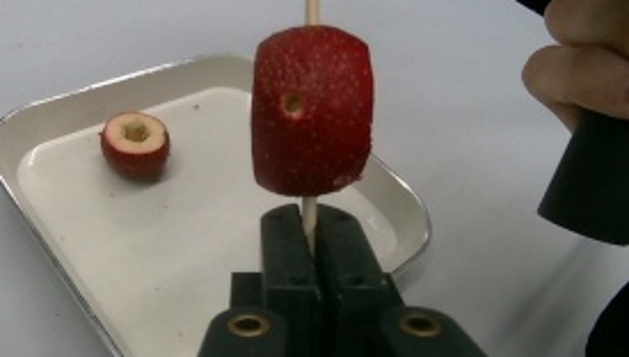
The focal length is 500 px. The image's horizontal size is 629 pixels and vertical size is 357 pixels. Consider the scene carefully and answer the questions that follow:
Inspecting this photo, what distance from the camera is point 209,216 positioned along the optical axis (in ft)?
0.69

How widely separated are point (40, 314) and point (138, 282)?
1.41 inches

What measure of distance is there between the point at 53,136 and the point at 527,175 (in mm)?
260

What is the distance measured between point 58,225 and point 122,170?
3.4 centimetres

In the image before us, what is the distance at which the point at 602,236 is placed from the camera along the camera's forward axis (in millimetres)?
142

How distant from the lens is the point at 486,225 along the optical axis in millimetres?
267

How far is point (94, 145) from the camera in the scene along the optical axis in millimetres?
218

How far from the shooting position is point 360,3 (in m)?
0.40

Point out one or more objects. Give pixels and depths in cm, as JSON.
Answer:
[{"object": "metal tray", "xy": [44, 124], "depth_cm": 20.8}]

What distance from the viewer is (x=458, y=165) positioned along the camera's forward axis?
0.29m

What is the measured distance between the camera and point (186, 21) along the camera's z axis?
12.39 inches

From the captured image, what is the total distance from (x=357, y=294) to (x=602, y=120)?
0.312 ft

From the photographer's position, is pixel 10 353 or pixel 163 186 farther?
pixel 163 186

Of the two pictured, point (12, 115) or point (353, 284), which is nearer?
point (353, 284)

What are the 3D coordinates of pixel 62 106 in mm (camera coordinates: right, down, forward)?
(-112, -32, 211)

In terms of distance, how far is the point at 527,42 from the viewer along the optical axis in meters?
0.44

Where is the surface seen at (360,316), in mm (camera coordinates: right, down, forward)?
(7, 21, 76)
